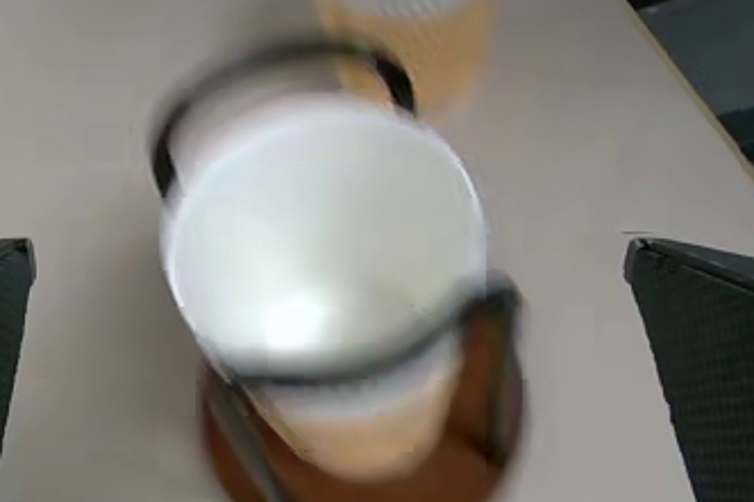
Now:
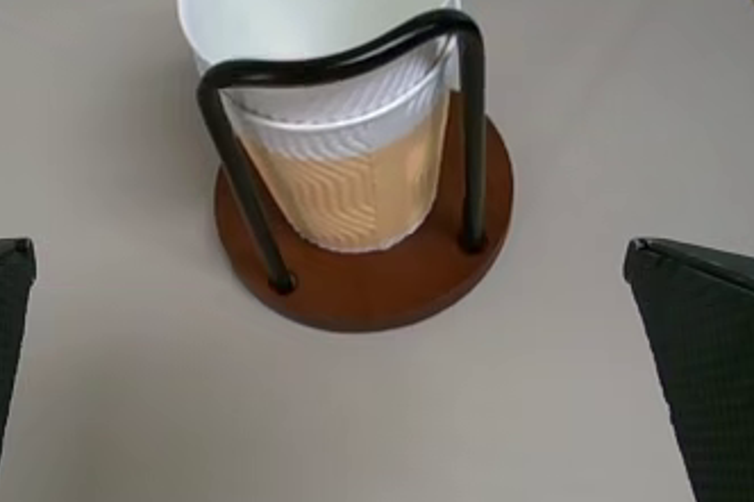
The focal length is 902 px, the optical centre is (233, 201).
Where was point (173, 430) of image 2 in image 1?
out of view
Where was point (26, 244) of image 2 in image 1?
on the gripper
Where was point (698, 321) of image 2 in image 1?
on the gripper
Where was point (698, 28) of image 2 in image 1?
[675, 180]
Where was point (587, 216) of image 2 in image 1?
[599, 402]
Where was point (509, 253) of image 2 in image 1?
[526, 451]
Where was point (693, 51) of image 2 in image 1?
[675, 205]
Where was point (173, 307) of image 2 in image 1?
out of view
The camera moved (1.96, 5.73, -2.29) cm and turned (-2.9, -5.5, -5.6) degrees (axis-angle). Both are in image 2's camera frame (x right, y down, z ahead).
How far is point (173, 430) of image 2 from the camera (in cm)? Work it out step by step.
Same point in image 1: out of view, so can't triangulate
Estimated depth ~ 28.8 cm
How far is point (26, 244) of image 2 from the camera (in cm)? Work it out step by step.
Same point in image 1: it moves with the camera, so can't triangulate
Estimated depth ~ 10.4 cm
